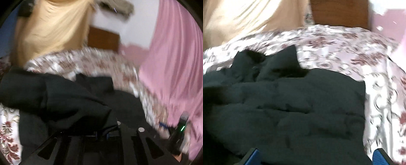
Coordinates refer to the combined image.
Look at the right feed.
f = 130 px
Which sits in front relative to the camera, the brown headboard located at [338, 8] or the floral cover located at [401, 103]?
the floral cover
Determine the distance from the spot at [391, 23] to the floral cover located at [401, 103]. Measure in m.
about 1.189 m
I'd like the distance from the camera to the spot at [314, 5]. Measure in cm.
about 136.6 cm
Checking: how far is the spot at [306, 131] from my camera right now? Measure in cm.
about 16.6 cm
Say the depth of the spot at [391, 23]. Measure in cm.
about 101.5 cm
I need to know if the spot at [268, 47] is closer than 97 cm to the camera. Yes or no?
yes
